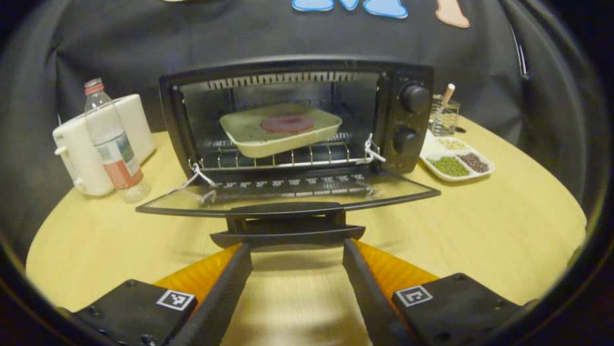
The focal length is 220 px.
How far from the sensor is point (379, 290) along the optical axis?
0.082 meters

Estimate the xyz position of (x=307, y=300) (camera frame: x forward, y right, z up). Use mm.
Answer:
(170, 4, -141)

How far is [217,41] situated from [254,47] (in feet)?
0.344

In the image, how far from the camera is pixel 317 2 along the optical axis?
383 mm

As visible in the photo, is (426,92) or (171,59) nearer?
(426,92)

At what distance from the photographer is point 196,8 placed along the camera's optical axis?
1.099 ft

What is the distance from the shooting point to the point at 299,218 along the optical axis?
162 mm

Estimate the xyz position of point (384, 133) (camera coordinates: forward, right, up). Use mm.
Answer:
(272, 107, 59)

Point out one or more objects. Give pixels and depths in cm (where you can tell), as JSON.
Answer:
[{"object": "bottle", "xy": [113, 141], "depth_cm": 21.4}, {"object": "table", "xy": [495, 220]}, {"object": "divided tray", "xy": [452, 158], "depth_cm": 35.6}, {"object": "white appliance", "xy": [83, 158]}, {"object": "oven", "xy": [301, 111]}, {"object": "door", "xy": [291, 194]}]

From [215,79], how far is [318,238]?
20.9 centimetres

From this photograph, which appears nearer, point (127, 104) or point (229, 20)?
point (127, 104)

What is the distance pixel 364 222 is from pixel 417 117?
17.3 cm

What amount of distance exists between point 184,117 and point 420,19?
2.369 feet

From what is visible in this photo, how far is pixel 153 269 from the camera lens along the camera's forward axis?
180 mm

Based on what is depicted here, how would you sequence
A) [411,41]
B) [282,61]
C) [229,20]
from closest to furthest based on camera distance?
[282,61]
[229,20]
[411,41]

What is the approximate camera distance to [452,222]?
0.242 meters

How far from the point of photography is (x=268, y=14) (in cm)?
39.1

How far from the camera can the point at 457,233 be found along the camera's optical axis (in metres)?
0.224
